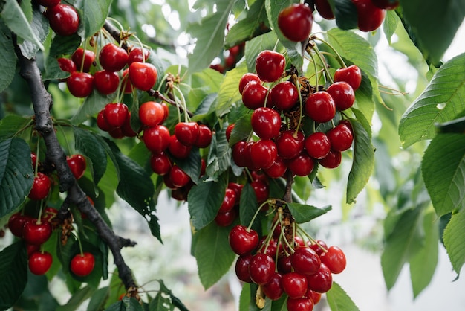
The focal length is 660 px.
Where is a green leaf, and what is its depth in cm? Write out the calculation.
Location: (425, 256)
Endpoints: (417, 296), (433, 211)
Span in pixels = √((433 - 417)² + (296 - 211)²) = 86 px
Actual span ≈ 8.9 cm
Distance = focal length · actual span / span in pixels = 660 · 8.9 / 86 = 68.3 cm
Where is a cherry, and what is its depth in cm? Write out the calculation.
Location: (62, 19)
Endpoints: (47, 9), (76, 28)
Span in pixels = √((76 - 47)² + (28 - 9)²) = 35 px
Actual span ≈ 2.4 cm
Distance = focal length · actual span / span in pixels = 660 · 2.4 / 35 = 45.3 cm
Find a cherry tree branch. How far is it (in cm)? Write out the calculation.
Location: (63, 167)
Endpoints: (14, 40), (128, 288)
Span in pixels = √((128 - 14)² + (288 - 40)²) = 273 px
Actual span ≈ 20.3 cm
Distance = focal length · actual span / span in pixels = 660 · 20.3 / 273 = 49.1 cm
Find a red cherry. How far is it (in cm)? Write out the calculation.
Location: (296, 21)
Endpoints: (293, 40), (298, 4)
Span in pixels = √((298 - 293)² + (40 - 4)²) = 36 px
Actual span ≈ 2.1 cm
Distance = focal length · actual span / span in pixels = 660 · 2.1 / 36 = 38.5 cm
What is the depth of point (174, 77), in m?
0.531
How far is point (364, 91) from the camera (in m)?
0.456
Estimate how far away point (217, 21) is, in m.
0.421
